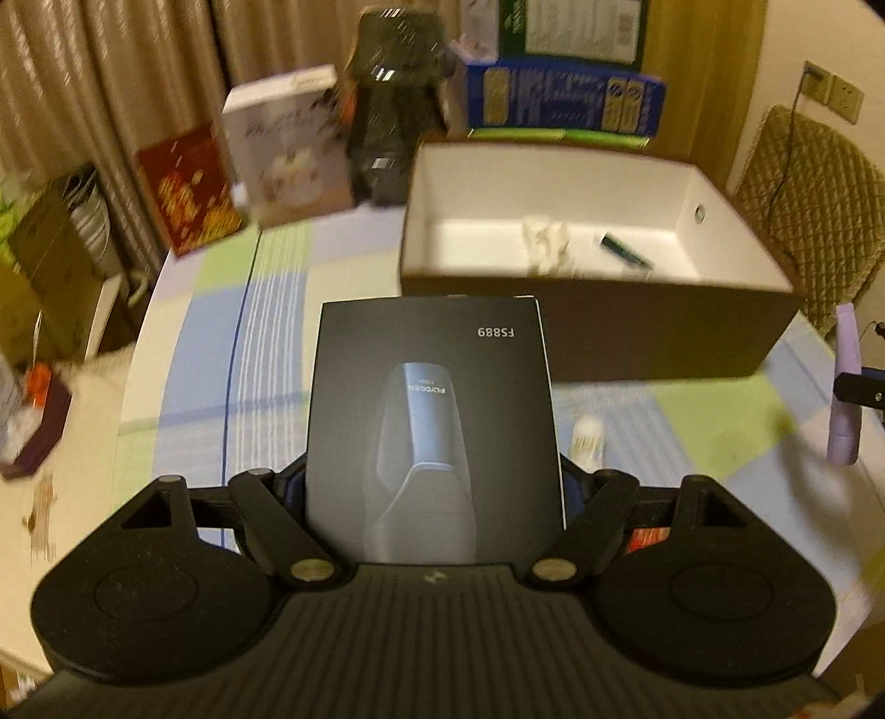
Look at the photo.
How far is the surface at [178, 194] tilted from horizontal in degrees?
86
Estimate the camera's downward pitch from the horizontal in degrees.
51
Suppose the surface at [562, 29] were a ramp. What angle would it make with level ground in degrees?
90
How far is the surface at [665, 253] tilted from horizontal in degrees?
2
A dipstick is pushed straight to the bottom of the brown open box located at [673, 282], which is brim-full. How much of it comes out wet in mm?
116
